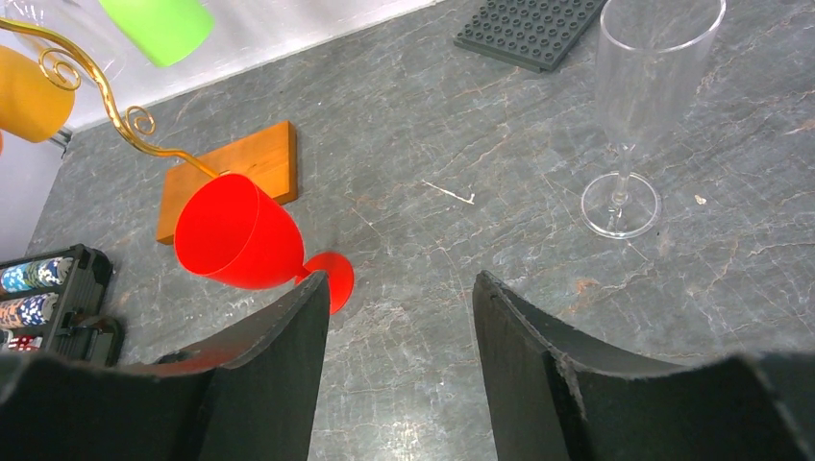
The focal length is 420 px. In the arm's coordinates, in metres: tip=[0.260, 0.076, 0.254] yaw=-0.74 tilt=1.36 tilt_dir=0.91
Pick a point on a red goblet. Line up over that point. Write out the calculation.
Red goblet: pixel (253, 261)
Spot straight below the gripper: (504, 371)
Offset right in the picture ≈ -0.155 m
Offset up in the picture ≈ 0.066 m
Picture right, in the arm's axes = (cos(yaw), sin(yaw)) = (cos(-0.74), sin(-0.74)) = (0.738, -0.674)
Picture up, in the arm's axes = (-sin(yaw), cos(yaw)) = (0.674, 0.738)
Move = offset right · picture right + offset up · picture up = -0.155 · (0.738, -0.674) + 0.066 · (0.674, 0.738) = (-0.070, 0.153) m
New position = tip + move = (0.260, 0.076) + (-0.070, 0.153) = (0.190, 0.229) m
Distance to move = √((-0.070)² + 0.153²) = 0.168 m
Lined up to begin with (within 0.02 m)? 0.168 ≥ 0.02, so no
